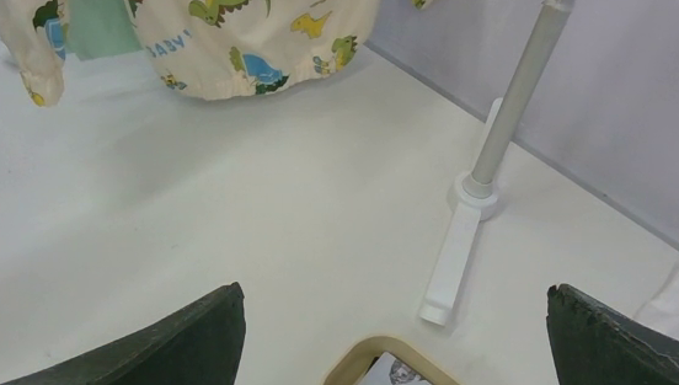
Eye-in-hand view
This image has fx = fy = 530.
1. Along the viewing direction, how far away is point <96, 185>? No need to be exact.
58 centimetres
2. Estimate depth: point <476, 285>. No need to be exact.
54 centimetres
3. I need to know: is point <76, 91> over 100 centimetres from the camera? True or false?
false
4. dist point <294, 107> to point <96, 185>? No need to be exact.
25 centimetres
